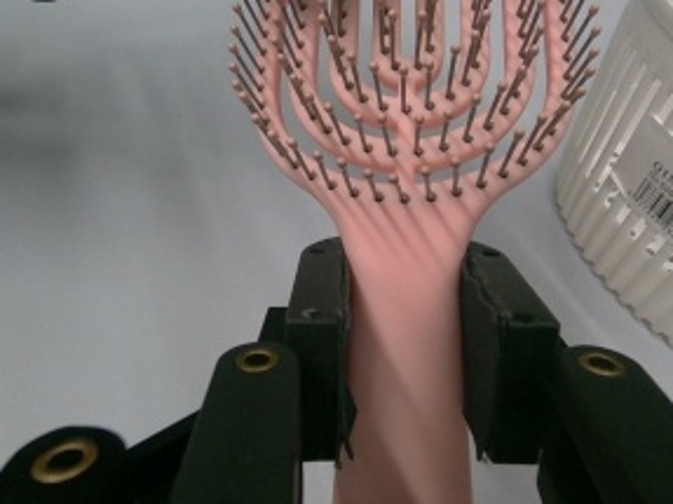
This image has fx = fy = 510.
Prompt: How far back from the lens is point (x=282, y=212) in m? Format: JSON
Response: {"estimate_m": 0.227}

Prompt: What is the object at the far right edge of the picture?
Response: A white slotted plastic basket

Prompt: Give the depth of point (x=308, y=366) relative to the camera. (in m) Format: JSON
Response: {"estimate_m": 0.071}

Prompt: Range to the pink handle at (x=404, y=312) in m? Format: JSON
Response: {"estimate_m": 0.080}

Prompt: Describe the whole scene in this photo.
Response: A black two-jawed gripper is closed around the handle of a pink hairbrush with a curved, open-slotted head and brown bristles. The brush is over a plain, pale grey-white surface. To the right, partly out of view, is a white slotted plastic container with a barcode label.

